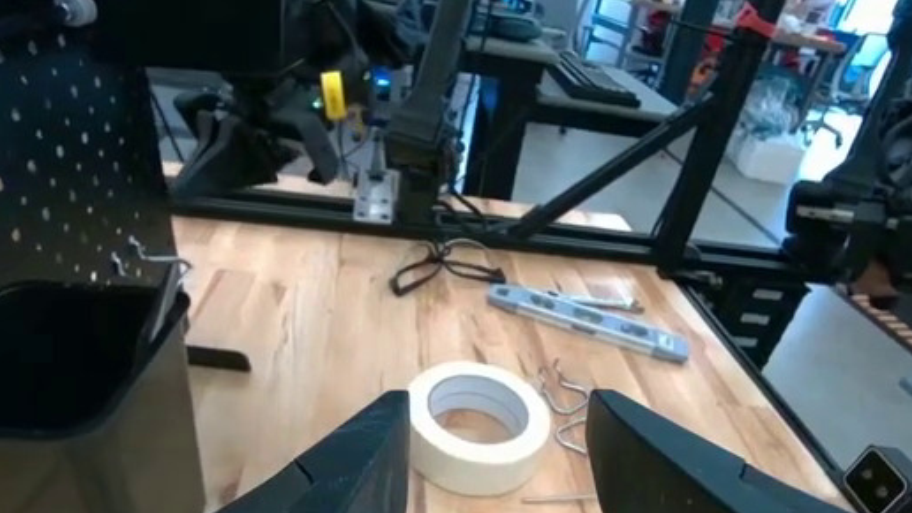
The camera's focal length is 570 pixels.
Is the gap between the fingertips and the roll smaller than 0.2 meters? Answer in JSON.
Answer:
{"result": false}
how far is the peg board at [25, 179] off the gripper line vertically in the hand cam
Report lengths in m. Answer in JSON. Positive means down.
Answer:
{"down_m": -0.026}
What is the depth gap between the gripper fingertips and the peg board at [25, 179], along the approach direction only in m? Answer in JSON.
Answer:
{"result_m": 0.176}
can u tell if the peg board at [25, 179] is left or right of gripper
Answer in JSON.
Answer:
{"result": "left"}
